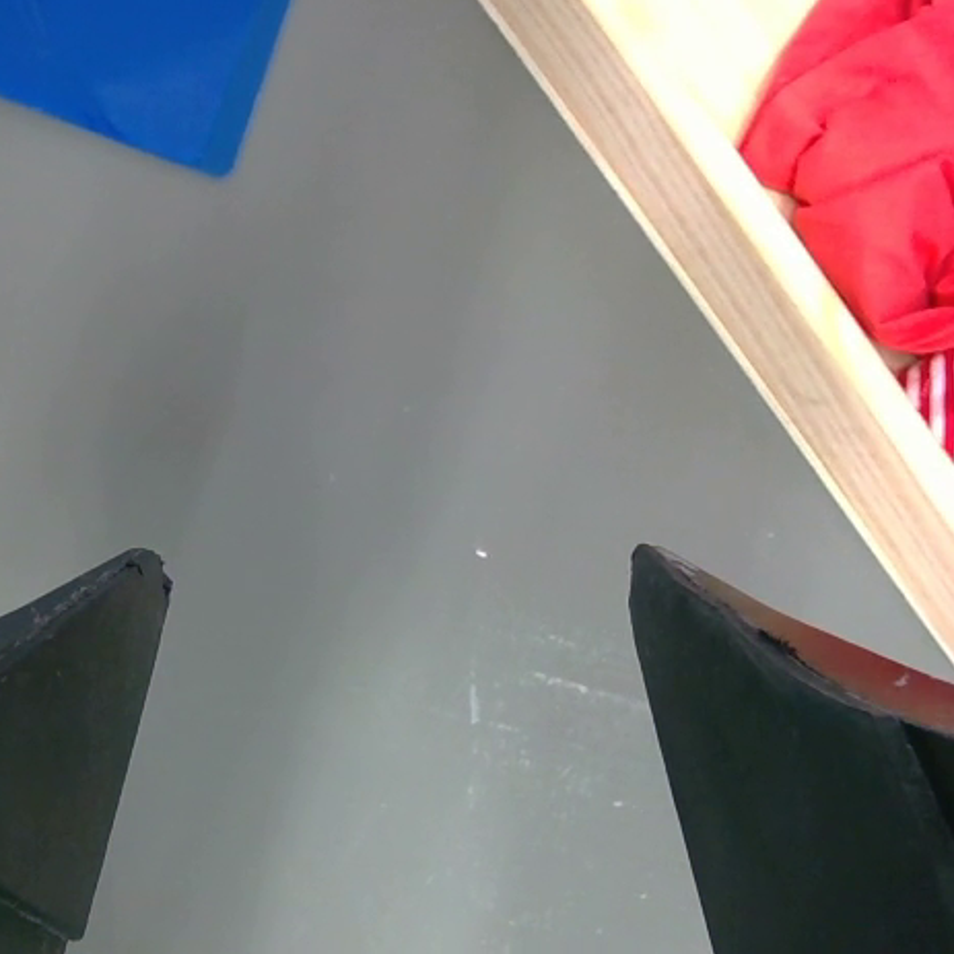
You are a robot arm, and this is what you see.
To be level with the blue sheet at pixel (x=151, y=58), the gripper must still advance 23.8 centimeters.
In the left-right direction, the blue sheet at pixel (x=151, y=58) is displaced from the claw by 9.5 centimeters to the left.
